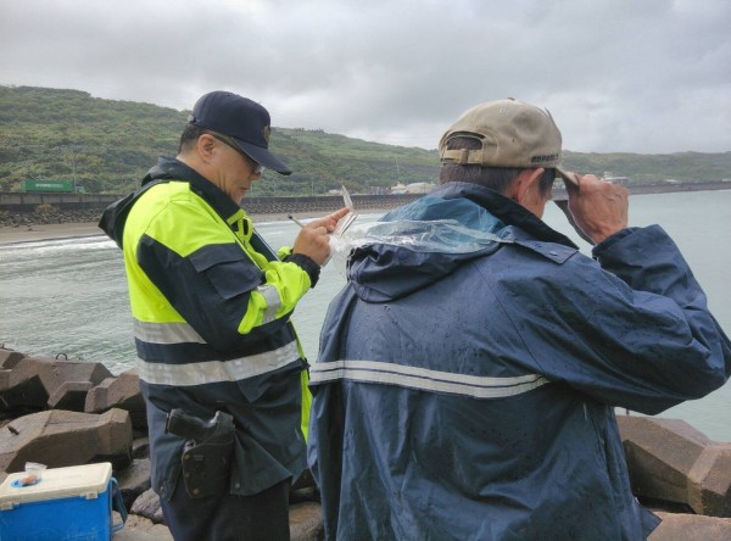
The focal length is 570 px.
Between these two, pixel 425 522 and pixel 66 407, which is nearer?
pixel 425 522

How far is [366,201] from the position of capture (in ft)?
191

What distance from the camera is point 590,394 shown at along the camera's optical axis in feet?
3.30

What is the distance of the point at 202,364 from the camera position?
5.99 feet

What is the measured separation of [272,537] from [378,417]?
1091 millimetres

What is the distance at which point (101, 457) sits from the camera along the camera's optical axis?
3740 millimetres

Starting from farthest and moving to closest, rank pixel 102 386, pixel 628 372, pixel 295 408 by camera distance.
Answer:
pixel 102 386
pixel 295 408
pixel 628 372

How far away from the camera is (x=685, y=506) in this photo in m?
3.15

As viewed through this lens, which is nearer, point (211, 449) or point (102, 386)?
point (211, 449)

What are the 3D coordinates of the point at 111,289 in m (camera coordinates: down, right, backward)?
(0.48, -6.45, -14.39)

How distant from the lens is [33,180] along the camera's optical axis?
155ft

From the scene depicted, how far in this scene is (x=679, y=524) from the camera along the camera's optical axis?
229cm

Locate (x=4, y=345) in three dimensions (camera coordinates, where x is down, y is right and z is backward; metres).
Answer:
(1.18, -5.67, -8.88)

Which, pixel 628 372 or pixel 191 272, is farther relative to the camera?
pixel 191 272

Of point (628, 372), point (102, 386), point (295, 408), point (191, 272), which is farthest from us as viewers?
point (102, 386)

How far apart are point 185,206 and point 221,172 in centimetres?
31

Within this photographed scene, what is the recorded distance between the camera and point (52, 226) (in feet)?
130

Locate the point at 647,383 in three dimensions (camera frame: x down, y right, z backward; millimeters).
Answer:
(203, 507, -1019)

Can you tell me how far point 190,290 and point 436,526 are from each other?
1.01 metres

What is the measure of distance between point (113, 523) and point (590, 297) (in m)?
2.87

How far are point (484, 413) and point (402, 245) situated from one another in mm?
349

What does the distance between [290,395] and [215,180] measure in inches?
32.3

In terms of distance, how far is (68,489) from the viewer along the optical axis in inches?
96.2
